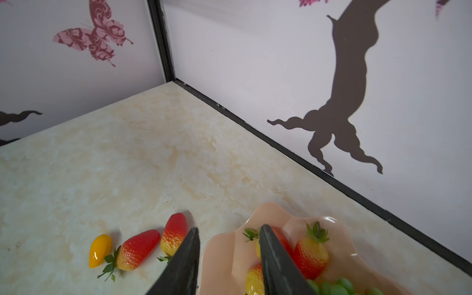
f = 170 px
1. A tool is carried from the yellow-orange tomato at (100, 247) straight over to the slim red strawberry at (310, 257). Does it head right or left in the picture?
right
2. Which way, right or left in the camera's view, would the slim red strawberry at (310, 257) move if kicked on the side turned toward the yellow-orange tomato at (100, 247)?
right
